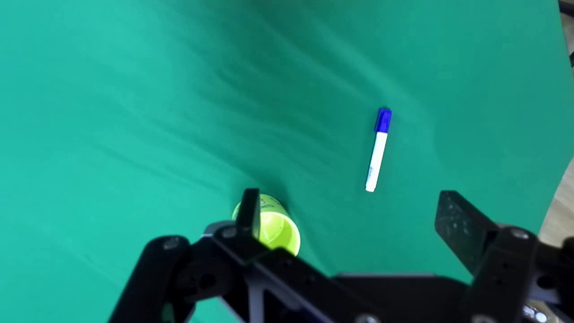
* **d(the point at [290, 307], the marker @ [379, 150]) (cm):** 46
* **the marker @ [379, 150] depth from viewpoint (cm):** 52
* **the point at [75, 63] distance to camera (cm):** 42
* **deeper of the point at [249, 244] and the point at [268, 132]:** point at [268, 132]
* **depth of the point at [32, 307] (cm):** 46
